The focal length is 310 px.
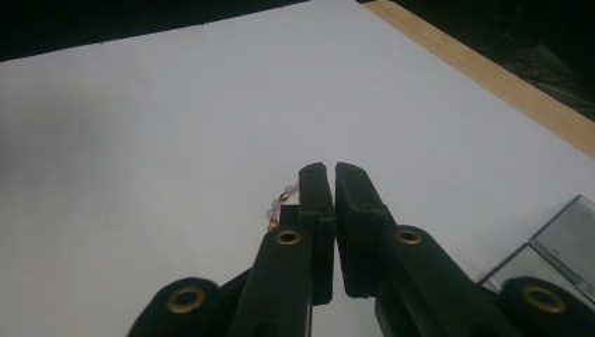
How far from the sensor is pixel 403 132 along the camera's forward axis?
312 mm

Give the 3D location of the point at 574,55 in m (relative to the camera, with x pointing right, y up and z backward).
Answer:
(1.396, 0.567, -1.527)

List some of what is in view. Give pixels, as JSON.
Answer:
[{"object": "small beaded bracelet", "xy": [279, 204]}]

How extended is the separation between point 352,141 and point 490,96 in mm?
189

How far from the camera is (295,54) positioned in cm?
39.7

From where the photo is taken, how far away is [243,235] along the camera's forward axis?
231 mm

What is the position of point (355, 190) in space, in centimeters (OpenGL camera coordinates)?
(1.5, -0.5, -7.6)

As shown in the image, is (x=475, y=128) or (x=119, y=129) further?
(x=475, y=128)

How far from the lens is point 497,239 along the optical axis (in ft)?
0.786

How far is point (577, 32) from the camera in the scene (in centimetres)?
150.4

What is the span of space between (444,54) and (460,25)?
52.80 inches

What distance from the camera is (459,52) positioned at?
45.2cm

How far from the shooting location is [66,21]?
40.5cm

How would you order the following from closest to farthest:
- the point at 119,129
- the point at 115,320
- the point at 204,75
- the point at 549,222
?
the point at 115,320 < the point at 549,222 < the point at 119,129 < the point at 204,75

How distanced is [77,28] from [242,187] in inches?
14.14

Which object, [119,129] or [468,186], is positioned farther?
[119,129]

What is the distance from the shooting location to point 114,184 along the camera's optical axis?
25.3cm

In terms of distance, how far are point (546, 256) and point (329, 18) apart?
40.3 centimetres
